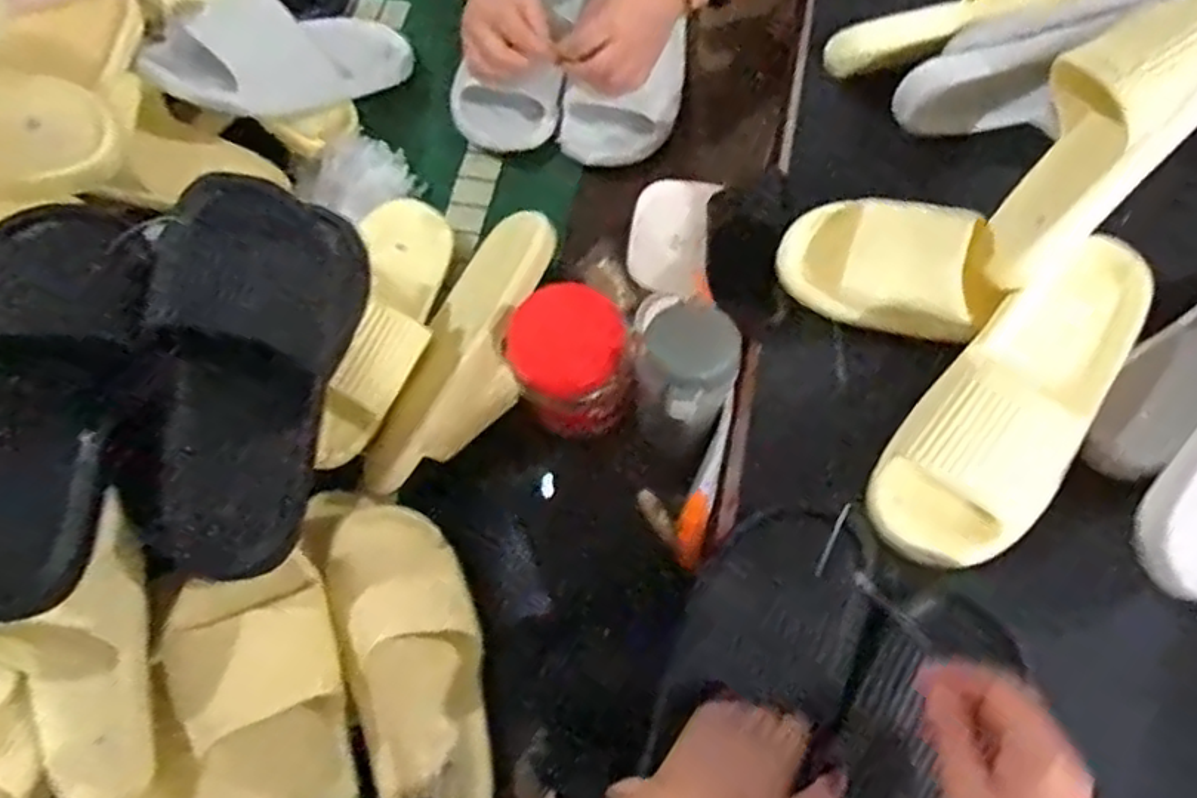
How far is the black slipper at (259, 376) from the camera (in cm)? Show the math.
Edges: (281, 186), (168, 566)
True size across the line of sight: about 28.6 cm
Apparent size = sqrt((281 - 168)^2 + (566 - 186)^2) = 396 px
Focal length: about 840 px
Distance = focal length * true size / apparent size = 840 * 28.6 / 396 = 60.7 cm
